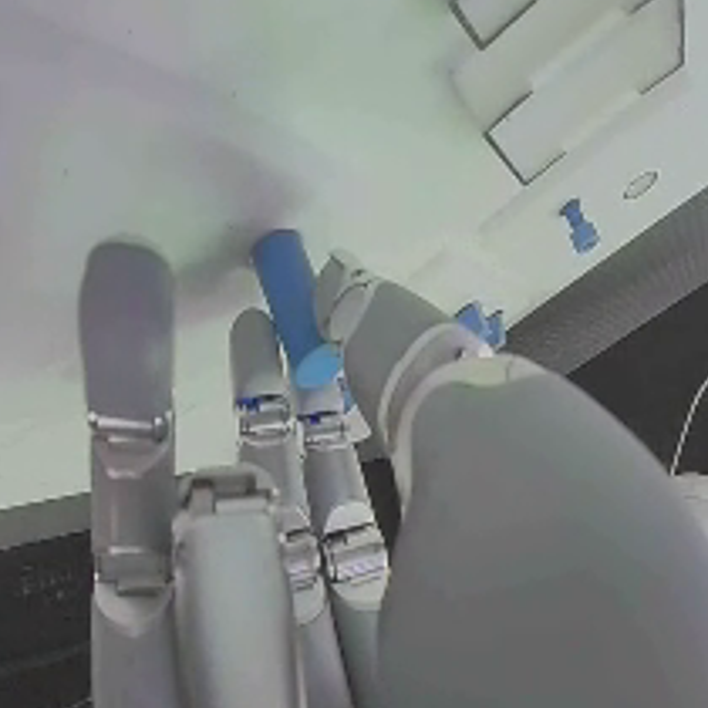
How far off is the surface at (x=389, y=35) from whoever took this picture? 11 centimeters
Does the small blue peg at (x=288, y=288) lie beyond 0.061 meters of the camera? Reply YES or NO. YES
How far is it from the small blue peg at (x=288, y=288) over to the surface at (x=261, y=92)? 4 centimeters
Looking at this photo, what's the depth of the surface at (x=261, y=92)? 11 centimeters
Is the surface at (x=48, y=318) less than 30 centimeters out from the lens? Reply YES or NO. YES
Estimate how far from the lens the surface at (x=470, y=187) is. 18 centimeters
